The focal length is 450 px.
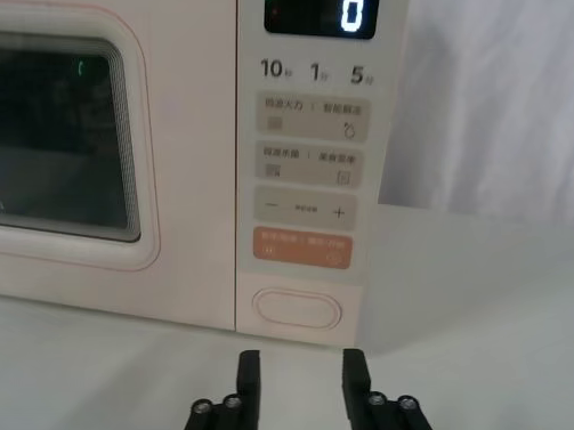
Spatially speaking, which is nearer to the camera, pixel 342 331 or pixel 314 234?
pixel 314 234

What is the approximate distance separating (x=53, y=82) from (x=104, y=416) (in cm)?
19.3

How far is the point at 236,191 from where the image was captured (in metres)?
0.26

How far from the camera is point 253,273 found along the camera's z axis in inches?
11.10

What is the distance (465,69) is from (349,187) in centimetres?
35.8

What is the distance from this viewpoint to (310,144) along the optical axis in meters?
0.24

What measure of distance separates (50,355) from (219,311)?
11.5cm

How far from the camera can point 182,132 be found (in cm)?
24.7

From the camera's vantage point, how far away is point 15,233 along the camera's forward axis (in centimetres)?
29.9

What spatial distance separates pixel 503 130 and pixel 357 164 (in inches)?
15.20

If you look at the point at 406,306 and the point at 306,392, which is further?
the point at 406,306

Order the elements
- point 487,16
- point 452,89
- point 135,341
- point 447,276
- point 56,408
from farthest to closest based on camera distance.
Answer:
1. point 452,89
2. point 487,16
3. point 447,276
4. point 135,341
5. point 56,408

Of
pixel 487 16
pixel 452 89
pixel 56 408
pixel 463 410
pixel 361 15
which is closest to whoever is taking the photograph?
pixel 361 15

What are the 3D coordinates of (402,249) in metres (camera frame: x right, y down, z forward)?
(0.112, 0.033, 0.440)

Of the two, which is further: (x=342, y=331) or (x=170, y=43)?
(x=342, y=331)

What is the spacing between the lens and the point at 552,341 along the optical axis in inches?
13.34

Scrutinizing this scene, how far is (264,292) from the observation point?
287mm

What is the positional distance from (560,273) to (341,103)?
321 millimetres

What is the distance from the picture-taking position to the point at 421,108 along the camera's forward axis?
0.55 meters

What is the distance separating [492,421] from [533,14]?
0.43m

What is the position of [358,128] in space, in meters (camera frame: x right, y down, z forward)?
(0.037, -0.044, 0.230)

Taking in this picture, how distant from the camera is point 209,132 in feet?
0.80

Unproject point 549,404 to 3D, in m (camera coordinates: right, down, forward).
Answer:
(0.168, 0.122, 0.288)
